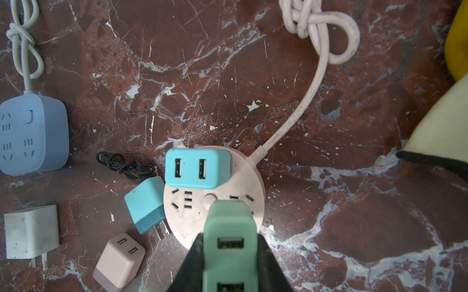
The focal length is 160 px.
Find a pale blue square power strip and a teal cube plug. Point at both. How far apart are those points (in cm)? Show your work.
Pale blue square power strip: at (33, 114), depth ≈ 21.4 cm
Teal cube plug: at (143, 199), depth ≈ 17.7 cm
Difference in the image plane ≈ 18.7 cm
Depth difference = 21.4 - 17.7 = 3.7 cm
Distance = sqrt(difference in the image plane^2 + depth difference^2) = sqrt(18.7^2 + 3.7^2) = 19.1 cm
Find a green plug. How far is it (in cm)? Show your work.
Position in the image: (229, 231)
Opposite edges: (203, 246), (257, 246)
Span in pixels = 257 - 203 = 54 px
True span ≈ 2.6 cm
Depth = focal length * true span / span in pixels = 160 * 2.6 / 54 = 7.7 cm
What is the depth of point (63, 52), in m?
0.245
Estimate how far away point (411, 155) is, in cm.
13.0
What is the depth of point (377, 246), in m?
0.149
